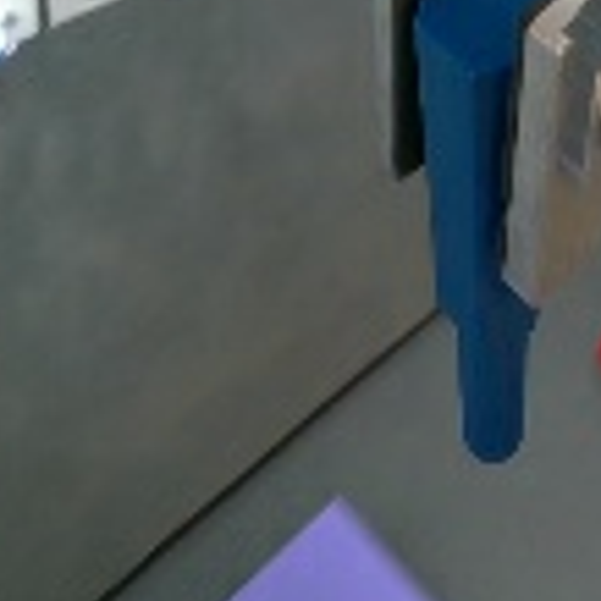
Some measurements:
What is the distance between point (421,559) and point (124,239), measured point to point (mm)? Roughly is fine. Digits only.
206
How far is point (201,333) from me, looking through this camera (mm)? Roughly is fine. Digits only.
495
Compute the depth of point (63,383) in camera coordinates. Answer in mm. Roughly is fine. Digits only.
458
please estimate depth for point (421,559)
Answer in mm. Roughly is fine. Digits only.
469
Is point (460,30) or is point (124,239) the farther one from the camera?
point (124,239)
How far into the scene is point (449,521), counting from the camera (mm)? Roughly is fine. Digits only.
483
